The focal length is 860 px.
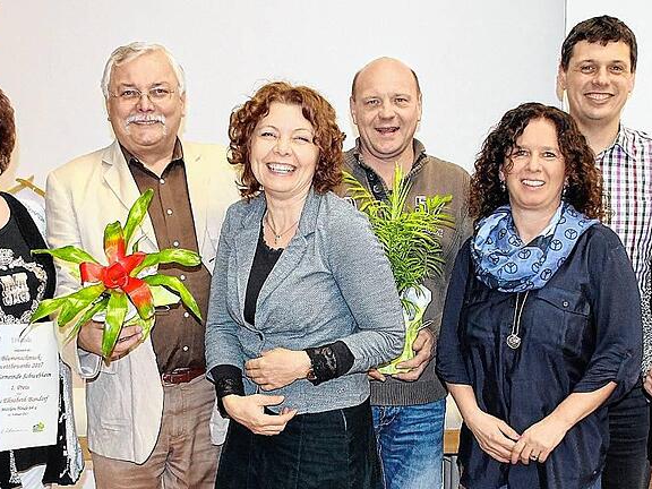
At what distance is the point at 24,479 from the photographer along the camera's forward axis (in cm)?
251

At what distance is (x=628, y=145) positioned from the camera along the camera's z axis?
110 inches

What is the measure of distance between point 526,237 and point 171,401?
46.4 inches

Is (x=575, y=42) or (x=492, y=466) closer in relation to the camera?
(x=492, y=466)

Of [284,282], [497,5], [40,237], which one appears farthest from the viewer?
[497,5]

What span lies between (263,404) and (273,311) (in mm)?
236

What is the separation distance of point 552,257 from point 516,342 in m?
0.24

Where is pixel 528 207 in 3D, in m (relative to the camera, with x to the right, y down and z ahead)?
(0.55, -0.10, 2.34)

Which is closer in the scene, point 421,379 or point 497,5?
point 421,379

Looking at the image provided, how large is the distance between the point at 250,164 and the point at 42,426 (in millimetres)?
955

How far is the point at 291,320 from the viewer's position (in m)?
2.18

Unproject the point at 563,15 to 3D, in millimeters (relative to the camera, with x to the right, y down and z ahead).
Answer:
(1191, -1151, 4301)

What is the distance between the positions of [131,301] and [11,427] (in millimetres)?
520

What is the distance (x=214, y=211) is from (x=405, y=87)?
2.47ft

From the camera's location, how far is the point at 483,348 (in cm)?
230

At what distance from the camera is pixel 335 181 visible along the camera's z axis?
7.64 feet

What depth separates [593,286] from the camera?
2.23m

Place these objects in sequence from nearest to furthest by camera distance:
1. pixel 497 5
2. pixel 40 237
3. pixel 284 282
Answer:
pixel 284 282, pixel 40 237, pixel 497 5

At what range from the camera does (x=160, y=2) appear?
14.6 ft

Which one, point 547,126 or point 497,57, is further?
point 497,57

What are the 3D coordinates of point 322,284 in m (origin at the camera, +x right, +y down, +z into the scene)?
(-0.01, 0.10, 2.21)

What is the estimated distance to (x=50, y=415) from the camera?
2482 mm

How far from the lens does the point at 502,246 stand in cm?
231
